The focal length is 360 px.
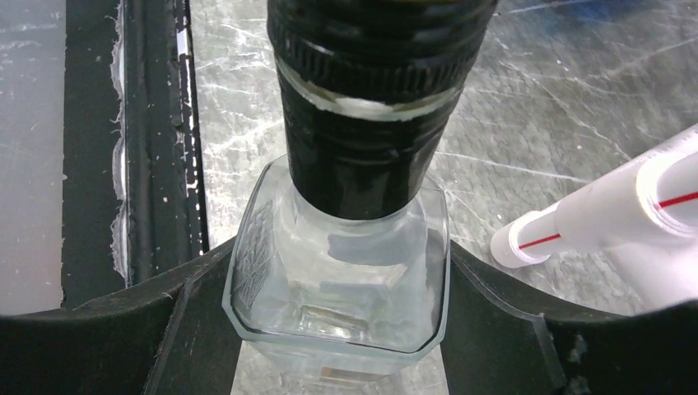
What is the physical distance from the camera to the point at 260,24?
14.43 inches

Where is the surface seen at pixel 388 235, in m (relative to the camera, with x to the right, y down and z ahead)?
(0.010, 0.012, 0.104)

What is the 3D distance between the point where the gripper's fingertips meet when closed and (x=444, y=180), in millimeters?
194

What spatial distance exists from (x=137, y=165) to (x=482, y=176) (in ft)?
1.02

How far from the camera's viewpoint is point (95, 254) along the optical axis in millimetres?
293

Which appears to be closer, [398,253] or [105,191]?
[398,253]

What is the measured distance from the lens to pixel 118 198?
0.31m

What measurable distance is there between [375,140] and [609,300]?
32.2cm

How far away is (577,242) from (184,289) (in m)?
0.18

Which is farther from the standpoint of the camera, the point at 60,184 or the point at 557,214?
the point at 60,184

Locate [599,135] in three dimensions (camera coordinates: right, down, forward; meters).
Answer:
(0.233, -0.058, 0.337)

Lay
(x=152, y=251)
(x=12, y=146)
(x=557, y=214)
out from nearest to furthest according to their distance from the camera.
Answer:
(x=557, y=214), (x=152, y=251), (x=12, y=146)

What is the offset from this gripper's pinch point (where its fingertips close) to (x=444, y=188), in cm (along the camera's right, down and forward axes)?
(8.5, -2.6, 17.0)

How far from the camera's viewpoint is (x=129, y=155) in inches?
12.64

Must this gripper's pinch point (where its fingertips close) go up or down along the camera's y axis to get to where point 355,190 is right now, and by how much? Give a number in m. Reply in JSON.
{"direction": "up", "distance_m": 0.020}

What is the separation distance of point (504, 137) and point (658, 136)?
0.15 meters

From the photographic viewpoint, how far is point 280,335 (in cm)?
9.7

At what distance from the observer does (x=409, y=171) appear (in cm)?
8.0

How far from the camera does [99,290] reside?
0.28 meters

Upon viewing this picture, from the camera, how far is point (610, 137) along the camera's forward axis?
13.26 inches

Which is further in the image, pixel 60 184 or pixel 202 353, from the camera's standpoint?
pixel 60 184

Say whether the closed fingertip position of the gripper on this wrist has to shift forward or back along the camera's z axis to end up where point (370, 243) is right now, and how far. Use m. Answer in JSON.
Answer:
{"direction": "back", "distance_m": 0.047}

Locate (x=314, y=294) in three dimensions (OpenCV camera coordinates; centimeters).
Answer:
(-1.2, 2.8, 10.1)

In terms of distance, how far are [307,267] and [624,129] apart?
37.0 cm

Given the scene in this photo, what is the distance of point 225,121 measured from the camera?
1.098 feet

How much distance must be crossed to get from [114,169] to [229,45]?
0.16 m

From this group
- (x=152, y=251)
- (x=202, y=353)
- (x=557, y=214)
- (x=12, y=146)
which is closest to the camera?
(x=202, y=353)
